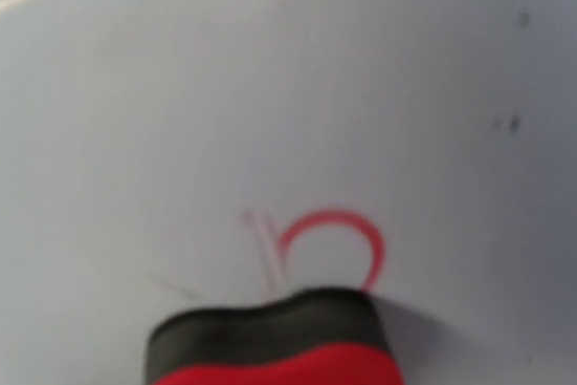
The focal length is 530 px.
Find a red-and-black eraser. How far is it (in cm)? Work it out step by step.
Pixel: (300, 368)
Edge pixels: (146, 365), (396, 365)
Span in pixels = 396 - 146 = 250 px
True span ≈ 3.7 cm
Depth = focal length · true span / span in pixels = 530 · 3.7 / 250 = 7.8 cm
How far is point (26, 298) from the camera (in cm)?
7.9
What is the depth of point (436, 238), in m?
0.082
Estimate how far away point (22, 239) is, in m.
0.075
